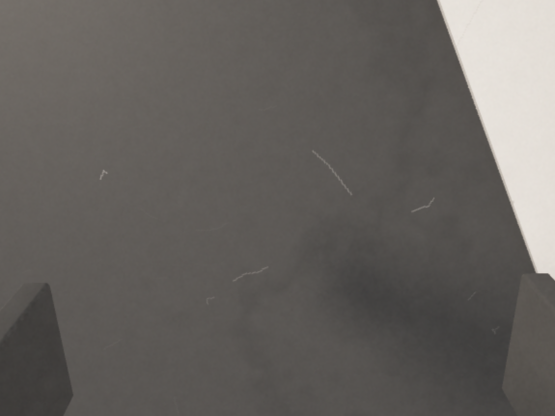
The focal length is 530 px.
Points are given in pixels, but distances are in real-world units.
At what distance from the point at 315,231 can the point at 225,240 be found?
0.027m

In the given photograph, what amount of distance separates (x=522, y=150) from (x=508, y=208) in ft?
0.061

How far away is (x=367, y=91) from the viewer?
0.141 m

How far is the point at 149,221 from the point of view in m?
0.156

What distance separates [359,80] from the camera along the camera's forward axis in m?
0.140

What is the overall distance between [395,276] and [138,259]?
0.261ft

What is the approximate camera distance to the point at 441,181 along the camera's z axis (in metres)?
0.152

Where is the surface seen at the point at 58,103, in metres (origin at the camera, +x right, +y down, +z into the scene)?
(-0.059, -0.028, 0.142)

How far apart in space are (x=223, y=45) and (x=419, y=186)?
0.222 ft

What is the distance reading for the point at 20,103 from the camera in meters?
0.142

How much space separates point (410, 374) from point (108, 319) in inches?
4.04

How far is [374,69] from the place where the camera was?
0.139 metres

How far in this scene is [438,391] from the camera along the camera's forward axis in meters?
0.184

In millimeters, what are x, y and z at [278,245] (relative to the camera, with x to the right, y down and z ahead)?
(0, 11, 160)

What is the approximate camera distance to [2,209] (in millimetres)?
154

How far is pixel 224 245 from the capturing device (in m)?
0.160

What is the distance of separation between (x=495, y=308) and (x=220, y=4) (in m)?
0.125

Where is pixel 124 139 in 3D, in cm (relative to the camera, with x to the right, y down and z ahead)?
(-4.2, -1.9, 14.6)
